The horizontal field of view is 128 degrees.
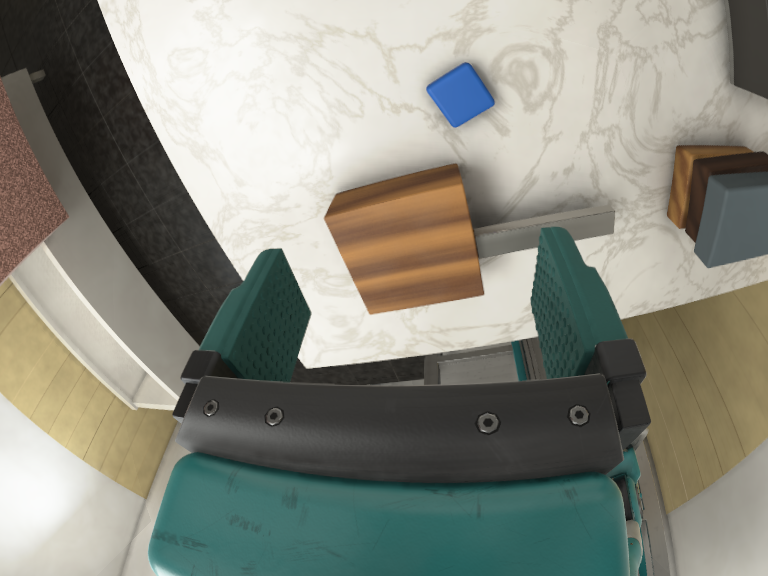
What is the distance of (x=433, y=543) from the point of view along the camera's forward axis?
0.143 ft

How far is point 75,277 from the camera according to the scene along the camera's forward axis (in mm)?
1174

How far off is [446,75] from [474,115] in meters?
0.047

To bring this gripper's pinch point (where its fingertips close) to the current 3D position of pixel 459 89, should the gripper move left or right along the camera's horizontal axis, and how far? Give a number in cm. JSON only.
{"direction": "right", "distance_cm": 5.9}

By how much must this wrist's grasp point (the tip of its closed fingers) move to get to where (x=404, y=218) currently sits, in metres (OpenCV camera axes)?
(0.009, -0.062, 0.196)

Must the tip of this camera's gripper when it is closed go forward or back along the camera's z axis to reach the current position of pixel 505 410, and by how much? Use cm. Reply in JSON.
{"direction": "back", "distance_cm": 7.2}

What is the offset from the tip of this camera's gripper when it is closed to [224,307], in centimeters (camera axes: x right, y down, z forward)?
(-6.4, 1.1, -2.4)

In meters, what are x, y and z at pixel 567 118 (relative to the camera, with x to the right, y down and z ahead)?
(0.189, -0.174, 0.290)

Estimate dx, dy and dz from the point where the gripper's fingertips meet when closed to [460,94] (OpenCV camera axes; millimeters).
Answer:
(60, -173, 147)

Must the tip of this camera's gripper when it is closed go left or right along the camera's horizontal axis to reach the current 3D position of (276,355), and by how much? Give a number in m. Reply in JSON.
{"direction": "left", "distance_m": 0.049}

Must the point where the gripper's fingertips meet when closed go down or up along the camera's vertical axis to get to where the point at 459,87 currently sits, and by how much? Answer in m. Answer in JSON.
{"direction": "up", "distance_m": 0.178}

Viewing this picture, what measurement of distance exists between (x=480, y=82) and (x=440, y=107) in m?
0.045

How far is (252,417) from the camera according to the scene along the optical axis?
6.7 cm

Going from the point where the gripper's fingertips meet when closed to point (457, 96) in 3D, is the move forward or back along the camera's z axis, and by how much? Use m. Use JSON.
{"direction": "forward", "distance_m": 0.149}

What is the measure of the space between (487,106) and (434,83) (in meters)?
0.054

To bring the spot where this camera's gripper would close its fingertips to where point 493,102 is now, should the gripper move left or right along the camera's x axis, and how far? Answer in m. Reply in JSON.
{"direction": "right", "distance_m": 0.092}

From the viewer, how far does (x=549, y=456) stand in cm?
5.0

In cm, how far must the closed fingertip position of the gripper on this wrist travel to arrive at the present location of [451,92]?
23.4

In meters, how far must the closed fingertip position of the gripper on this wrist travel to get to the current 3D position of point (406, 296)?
0.262

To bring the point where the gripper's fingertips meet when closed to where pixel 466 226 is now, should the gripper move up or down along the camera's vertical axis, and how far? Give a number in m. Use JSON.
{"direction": "up", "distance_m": 0.055}
